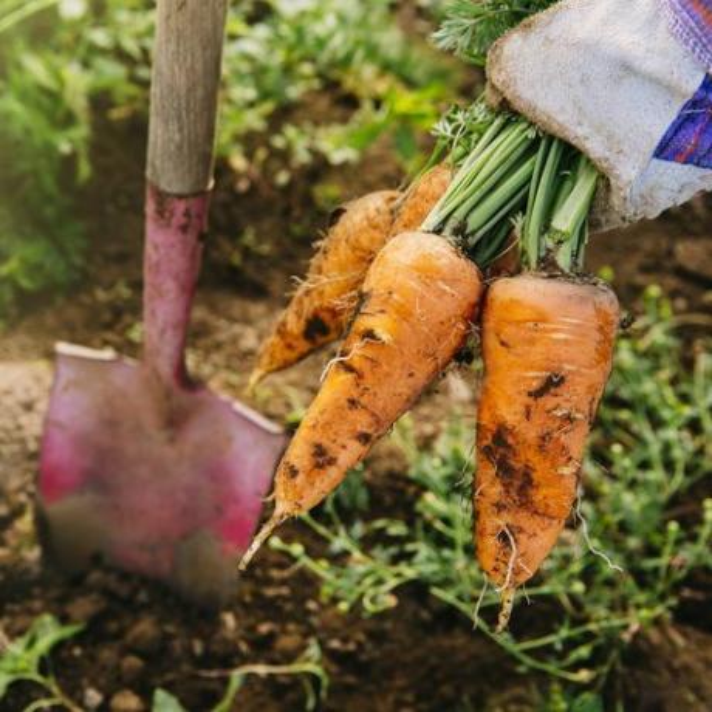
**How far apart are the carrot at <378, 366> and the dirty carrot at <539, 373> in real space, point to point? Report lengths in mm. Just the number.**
85

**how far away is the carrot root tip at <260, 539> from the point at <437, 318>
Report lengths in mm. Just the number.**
150

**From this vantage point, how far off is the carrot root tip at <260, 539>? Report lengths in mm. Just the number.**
791

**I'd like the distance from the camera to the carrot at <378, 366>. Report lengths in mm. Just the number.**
799

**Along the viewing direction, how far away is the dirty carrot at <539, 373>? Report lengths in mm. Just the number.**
790

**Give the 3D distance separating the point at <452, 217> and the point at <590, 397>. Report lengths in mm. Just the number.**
120

